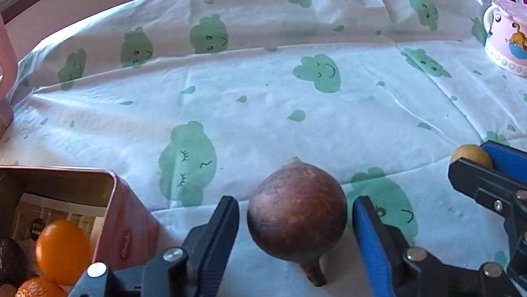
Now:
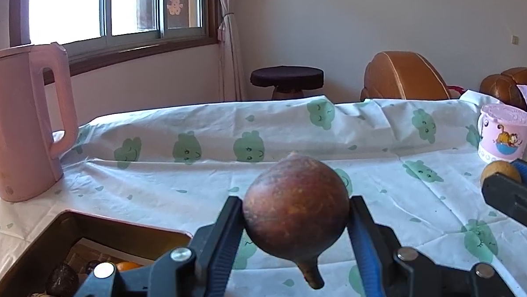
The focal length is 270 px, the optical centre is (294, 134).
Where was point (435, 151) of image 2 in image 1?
[437, 40]
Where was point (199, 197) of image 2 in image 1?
[147, 107]
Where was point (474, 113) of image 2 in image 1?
[479, 5]
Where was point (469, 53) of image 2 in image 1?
out of view
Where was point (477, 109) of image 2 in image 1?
[484, 1]
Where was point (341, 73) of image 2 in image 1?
out of view
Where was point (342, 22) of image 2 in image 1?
out of view
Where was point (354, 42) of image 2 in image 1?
out of view
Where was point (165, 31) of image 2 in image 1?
out of view
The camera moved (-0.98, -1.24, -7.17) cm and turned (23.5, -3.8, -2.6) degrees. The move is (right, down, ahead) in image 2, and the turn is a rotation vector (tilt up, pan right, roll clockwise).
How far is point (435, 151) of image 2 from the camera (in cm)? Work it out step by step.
In image 1: (437, 40)
Lens distortion: too large to triangulate
Depth by eye ~ 39.7 cm
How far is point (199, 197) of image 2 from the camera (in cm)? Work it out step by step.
In image 1: (147, 107)
Lens distortion: too large to triangulate
Depth by eye ~ 28.5 cm
